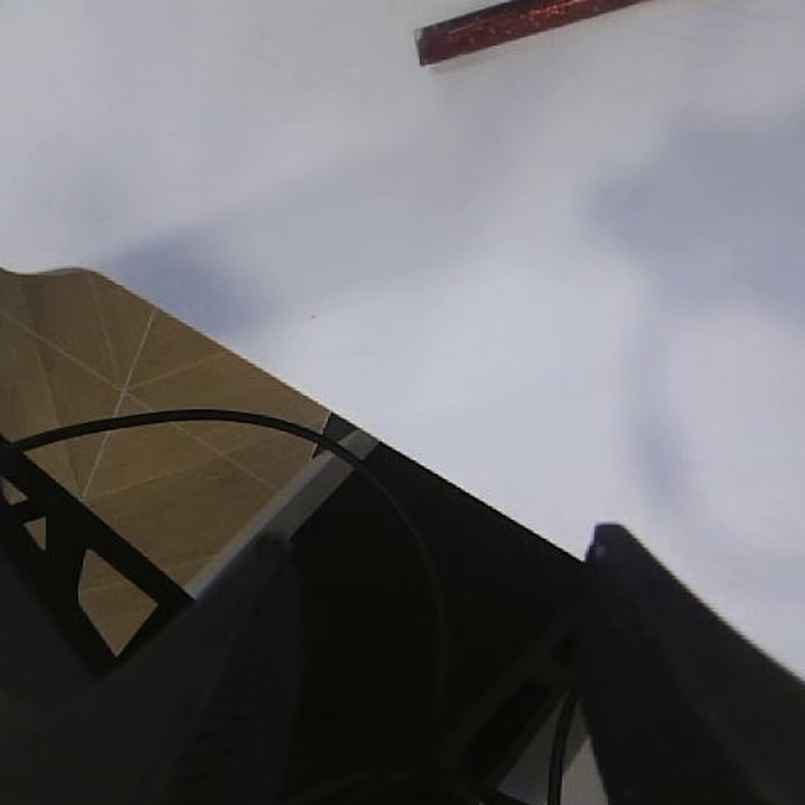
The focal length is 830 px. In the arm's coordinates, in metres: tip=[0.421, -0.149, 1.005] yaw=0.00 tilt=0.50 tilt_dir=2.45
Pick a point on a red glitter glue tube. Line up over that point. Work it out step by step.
Red glitter glue tube: at (435, 46)
Where the gripper would land: (639, 380)
Offset right in the picture ≈ -0.085 m
Offset up in the picture ≈ 0.132 m
Picture right, in the arm's axes = (cos(yaw), sin(yaw)) = (cos(0.00), sin(0.00)) = (1.000, 0.000)
Picture up, in the arm's axes = (-sin(yaw), cos(yaw)) = (0.000, 1.000)
Move = offset right × picture right + offset up × picture up = -0.085 × (1.000, 0.000) + 0.132 × (0.000, 1.000) = (-0.085, 0.132) m
New position = tip + move = (0.421, -0.149) + (-0.085, 0.132) = (0.336, -0.017) m
Distance to move = √((-0.085)² + 0.132²) = 0.157 m
Lined up before the move (within 0.02 m)? 0.157 ≥ 0.02, so no
